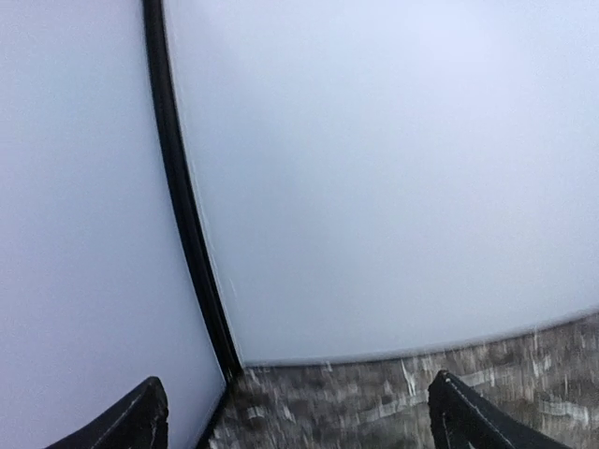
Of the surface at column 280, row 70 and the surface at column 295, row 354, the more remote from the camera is the surface at column 295, row 354.
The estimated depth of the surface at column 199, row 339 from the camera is 0.529 m.
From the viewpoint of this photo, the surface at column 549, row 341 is 0.370 m away.
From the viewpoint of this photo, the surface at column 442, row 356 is 0.432 m away.
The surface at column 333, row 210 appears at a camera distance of 0.490 m.
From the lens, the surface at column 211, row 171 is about 0.505 m away.
